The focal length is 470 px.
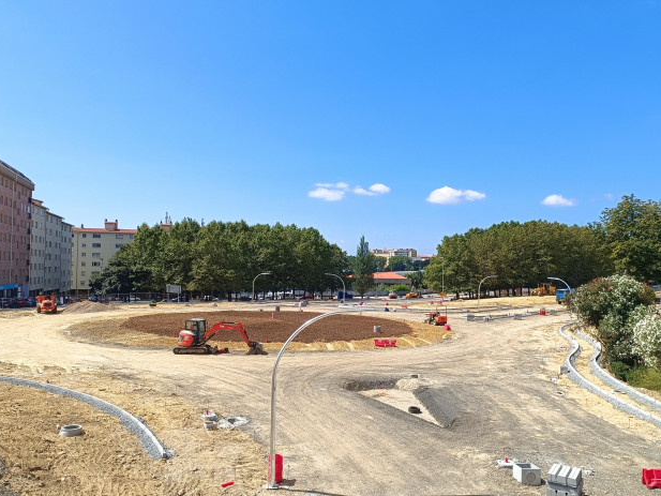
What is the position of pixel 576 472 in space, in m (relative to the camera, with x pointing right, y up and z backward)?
(7.15, -6.52, -13.30)

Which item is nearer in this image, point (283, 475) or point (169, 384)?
point (283, 475)

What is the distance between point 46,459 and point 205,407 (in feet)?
25.0

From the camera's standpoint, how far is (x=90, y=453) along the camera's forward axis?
16.6 metres

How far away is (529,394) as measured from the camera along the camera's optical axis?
82.9 feet

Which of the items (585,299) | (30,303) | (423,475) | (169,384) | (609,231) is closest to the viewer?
(423,475)

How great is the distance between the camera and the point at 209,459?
16.4 meters

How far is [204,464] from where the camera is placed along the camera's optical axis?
15970 mm

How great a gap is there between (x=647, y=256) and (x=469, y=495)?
199ft

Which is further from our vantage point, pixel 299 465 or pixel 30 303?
pixel 30 303

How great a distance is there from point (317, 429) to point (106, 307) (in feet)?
209

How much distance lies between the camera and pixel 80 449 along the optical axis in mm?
16974

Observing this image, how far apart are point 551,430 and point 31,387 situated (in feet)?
85.2

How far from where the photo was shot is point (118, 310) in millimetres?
73733

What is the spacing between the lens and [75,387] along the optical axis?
25.7 metres

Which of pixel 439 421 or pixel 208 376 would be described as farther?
pixel 208 376

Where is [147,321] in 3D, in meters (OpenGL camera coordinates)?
(-20.93, -8.47, -54.50)

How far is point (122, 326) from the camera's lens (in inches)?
2021

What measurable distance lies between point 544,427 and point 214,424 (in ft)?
45.9

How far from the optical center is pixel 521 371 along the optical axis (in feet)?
104

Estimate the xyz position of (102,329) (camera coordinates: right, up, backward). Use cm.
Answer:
(-2321, -830, -4868)

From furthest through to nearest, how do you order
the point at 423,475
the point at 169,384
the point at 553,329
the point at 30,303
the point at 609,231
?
the point at 30,303, the point at 609,231, the point at 553,329, the point at 169,384, the point at 423,475

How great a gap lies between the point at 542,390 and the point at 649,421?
20.3 ft
